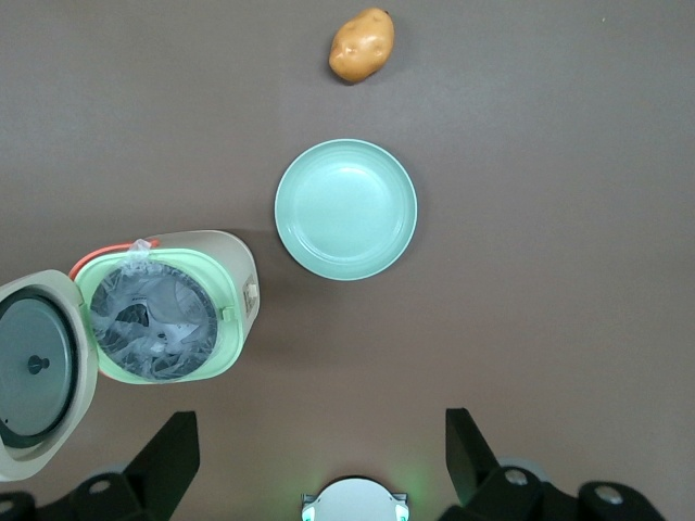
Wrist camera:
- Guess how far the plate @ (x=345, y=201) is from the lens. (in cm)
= 60.0
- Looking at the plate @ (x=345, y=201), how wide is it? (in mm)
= 198
